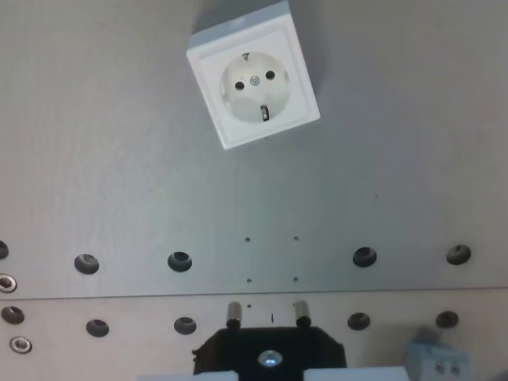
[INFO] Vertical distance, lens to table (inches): 14.5
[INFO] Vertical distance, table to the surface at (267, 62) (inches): 1.6
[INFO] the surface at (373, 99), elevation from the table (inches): 0.0
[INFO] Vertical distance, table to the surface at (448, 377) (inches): 1.6
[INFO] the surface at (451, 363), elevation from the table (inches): 1.4
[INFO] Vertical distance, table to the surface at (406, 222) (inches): 0.0
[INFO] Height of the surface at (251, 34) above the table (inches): 1.9
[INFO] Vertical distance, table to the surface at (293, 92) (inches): 1.9
